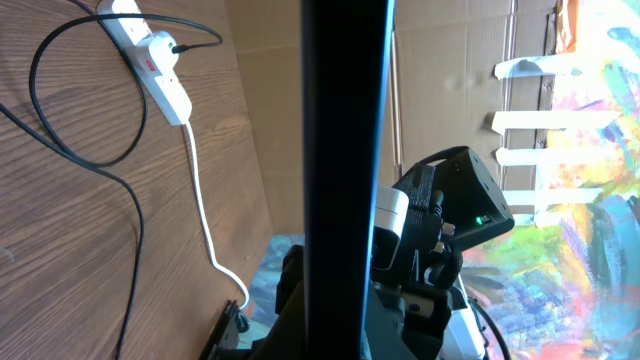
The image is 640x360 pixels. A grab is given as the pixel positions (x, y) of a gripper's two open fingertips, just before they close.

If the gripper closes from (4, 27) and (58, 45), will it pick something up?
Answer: Yes

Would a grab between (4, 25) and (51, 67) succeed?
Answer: Yes

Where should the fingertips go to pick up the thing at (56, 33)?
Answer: [[14, 53], [44, 62]]

